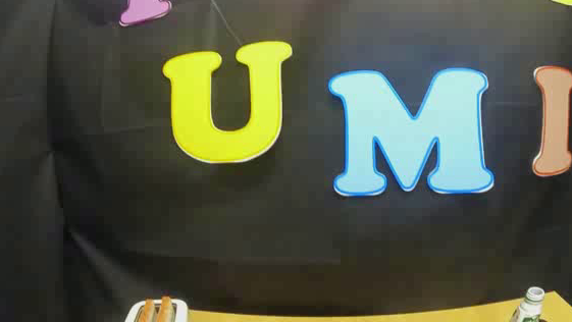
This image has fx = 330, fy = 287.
[INFO] viewer distance to the spot at [196, 27]: 28.7 inches.
[INFO] camera-to-spot at [323, 188] distance: 28.8 inches.
[INFO] lens-to-spot at [12, 200] distance: 24.3 inches.
